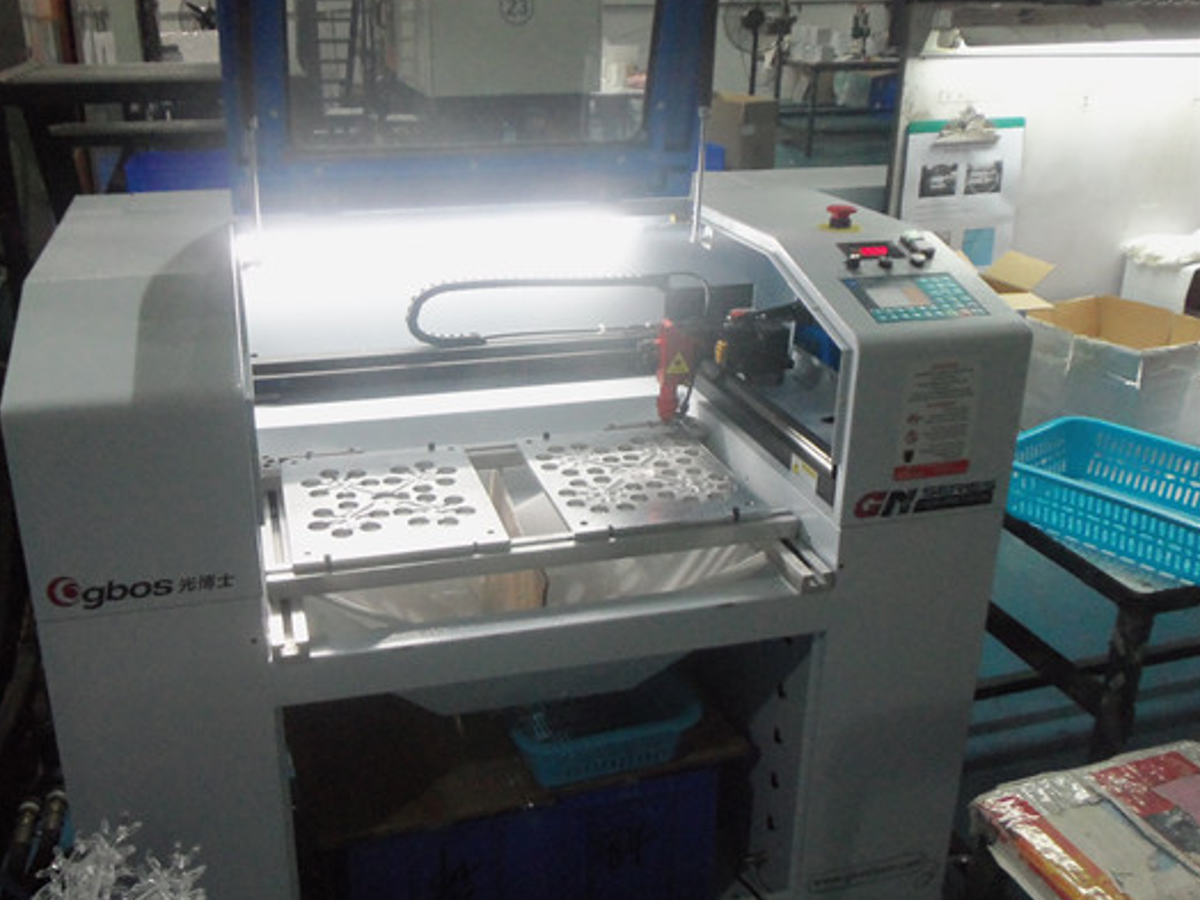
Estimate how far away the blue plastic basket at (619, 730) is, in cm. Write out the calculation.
Edge pixels: (522, 758), (702, 707)
Real span ≈ 28.2 cm
Span in the image = √((702 - 522)² + (758 - 707)²) = 187 px
Focal length ≈ 1110 px
Distance from the camera = focal length · real span / span in the image = 1110 · 28.2 / 187 = 167.4 cm
